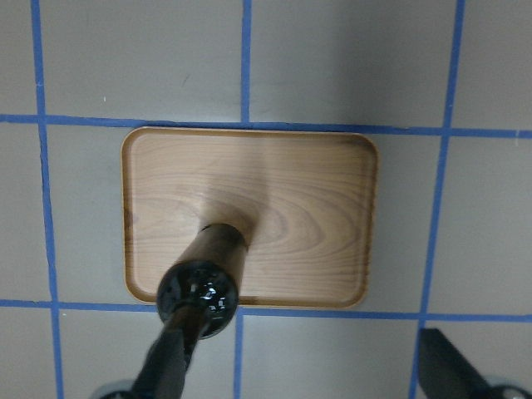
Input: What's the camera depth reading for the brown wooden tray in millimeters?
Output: Roughly 482 millimetres
